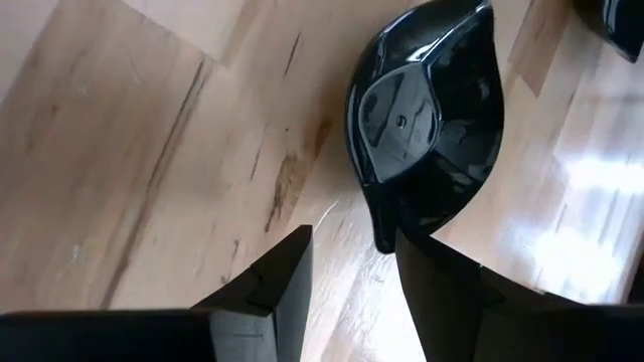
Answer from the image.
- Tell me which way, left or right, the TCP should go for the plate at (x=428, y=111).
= right
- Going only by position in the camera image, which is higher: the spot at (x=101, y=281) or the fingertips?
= the fingertips
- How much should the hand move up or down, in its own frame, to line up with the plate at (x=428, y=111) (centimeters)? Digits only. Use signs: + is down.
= -3.5
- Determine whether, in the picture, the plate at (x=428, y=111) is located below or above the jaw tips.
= above
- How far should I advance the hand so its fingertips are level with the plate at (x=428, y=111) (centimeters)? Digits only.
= 4.4
